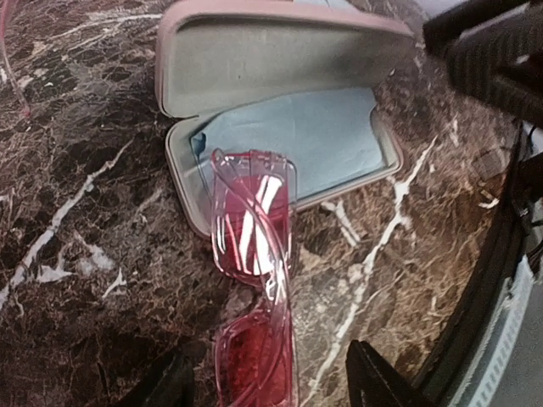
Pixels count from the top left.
Query: Under 27 centimeters from my fingertips to the light blue cloth at (321,131)? True or false?
Result: true
Query: Under 30 centimeters from my fingertips to the case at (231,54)? True or false?
Result: true
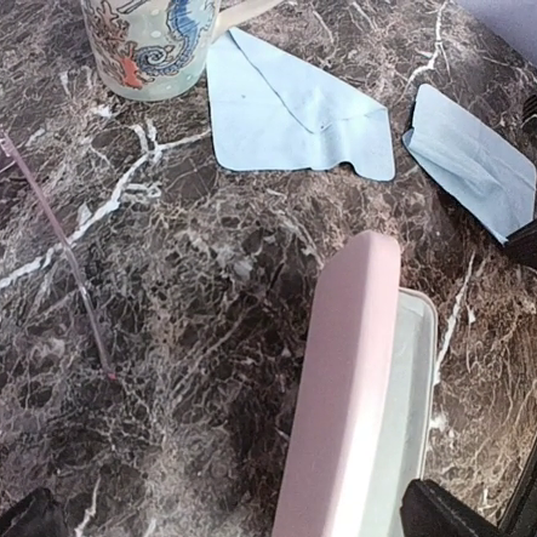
Query: Under 10 centimeters from my fingertips to the pink lid? True or false?
Result: true
Query: Under 50 centimeters from my fingertips to the mug? True or false?
Result: true
